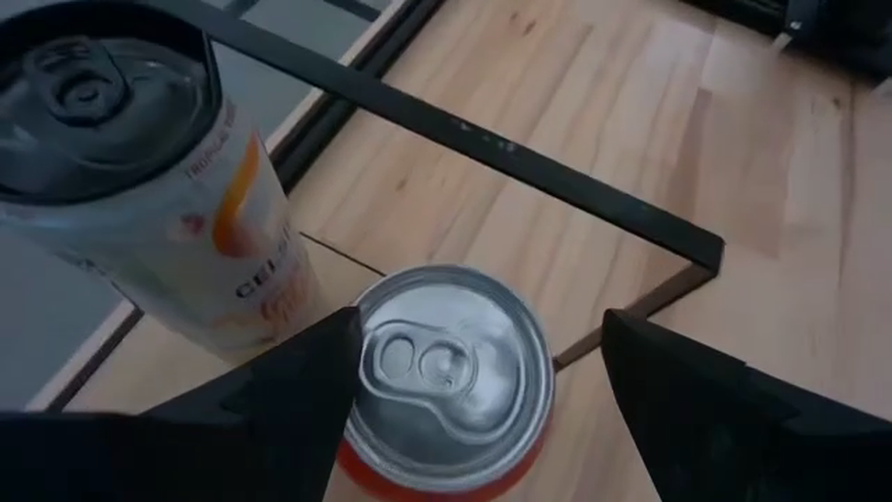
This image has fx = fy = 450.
Input: Tell me the sideways offset of the white can at pixel (154,181) relative to the end effector. Use m.
Output: left: 0.068 m
Input: I'm the arm. In my wrist camera, how far is the white can at pixel (154,181) above or below where I'm pointing (m)?
Output: up: 0.039 m
